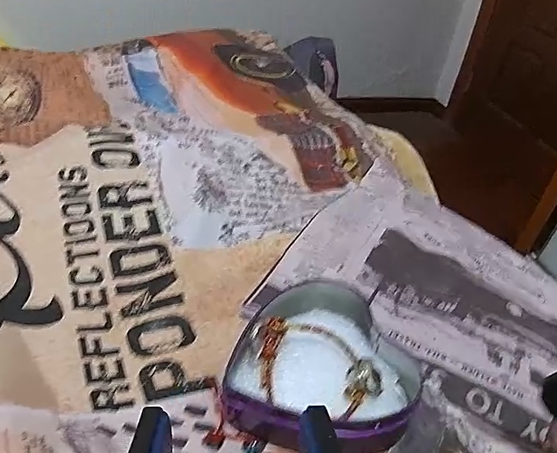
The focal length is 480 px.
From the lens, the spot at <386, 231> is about 14.9 in away.
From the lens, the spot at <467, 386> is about 10.2 in away.
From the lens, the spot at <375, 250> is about 14.0 in away.
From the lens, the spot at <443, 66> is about 85.9 in away.
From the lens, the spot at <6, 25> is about 44.0 in away.
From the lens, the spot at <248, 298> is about 12.0 in away.
